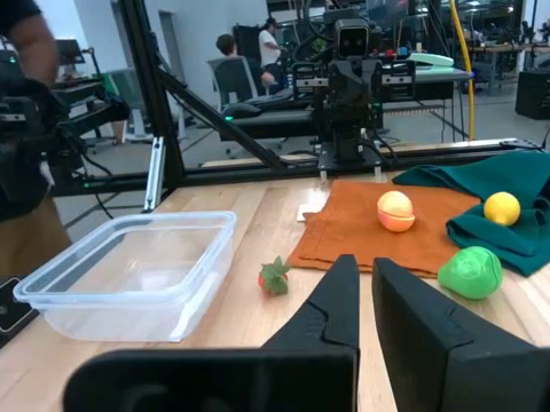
[request] How far does the orange-brown cloth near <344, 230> sit from the gripper fingertips (meters)?
[reply] 0.401 m
[request] The strawberry, left or right of the fingertips, and how much (meters)?
[reply] 0.063 m to the left
[request] The yellow fruit near <502, 210>: left or right of the hand?
[reply] right
[request] How far forward is the yellow fruit near <502, 210>, measured from the fingertips along where the gripper points (meters)?
[reply] 0.352 m
